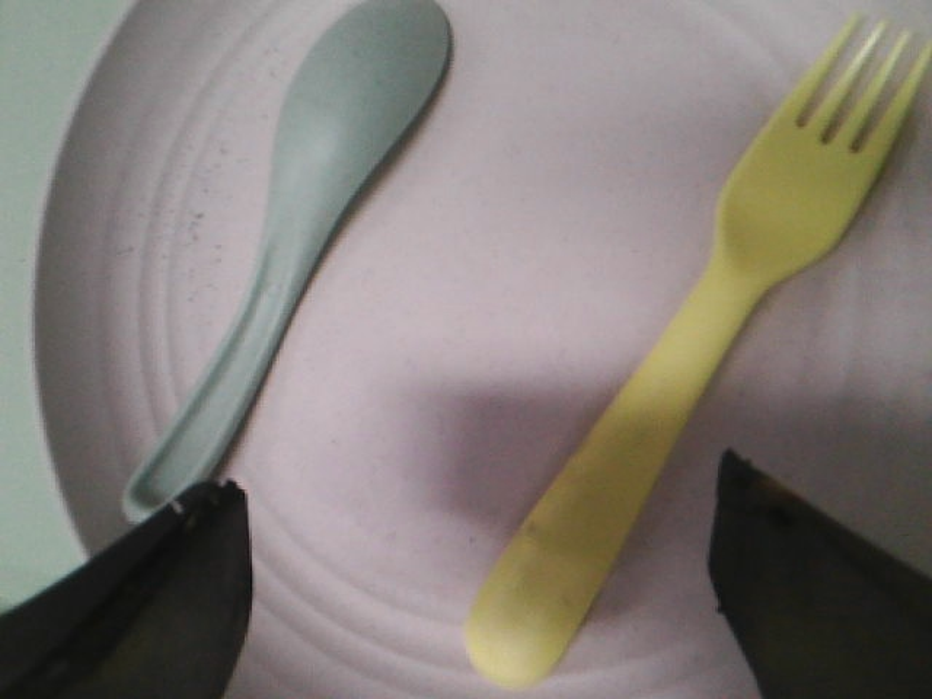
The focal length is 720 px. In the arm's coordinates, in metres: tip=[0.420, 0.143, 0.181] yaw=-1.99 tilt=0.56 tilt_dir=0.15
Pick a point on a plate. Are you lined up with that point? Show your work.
Plate: at (519, 258)
Spot straight below the gripper: (546, 495)
Error right in the picture: about -0.006 m
Error up in the picture: about 0.055 m
Picture right, in the arm's axes = (cos(yaw), sin(yaw)) = (cos(-1.99), sin(-1.99)) = (-0.407, -0.913)
Picture up, in the arm's axes = (-sin(yaw), cos(yaw)) = (0.913, -0.407)
Move = error right * picture right + error up * picture up = -0.006 * (-0.407, -0.913) + 0.055 * (0.913, -0.407) = (0.053, -0.017) m
Target = tip + move = (0.420, 0.143) + (0.053, -0.017) = (0.473, 0.126) m
Length of the move = sqrt(0.053^2 + (-0.017)^2) = 0.056 m
Lined up (within 0.02 m)? 0.056 >= 0.02, so no
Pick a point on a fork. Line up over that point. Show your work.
Fork: at (797, 185)
Spot straight below the gripper: (546, 495)
Error right in the picture: about 0.056 m
Error up in the picture: about 0.064 m
Picture right, in the arm's axes = (cos(yaw), sin(yaw)) = (cos(-1.99), sin(-1.99)) = (-0.407, -0.913)
Picture up, in the arm's axes = (-sin(yaw), cos(yaw)) = (0.913, -0.407)
Move = error right * picture right + error up * picture up = 0.056 * (-0.407, -0.913) + 0.064 * (0.913, -0.407) = (0.036, -0.077) m
Target = tip + move = (0.420, 0.143) + (0.036, -0.077) = (0.456, 0.066) m
Length of the move = sqrt(0.036^2 + (-0.077)^2) = 0.085 m
Lined up already (within 0.02 m)? 0.085 >= 0.02, so no
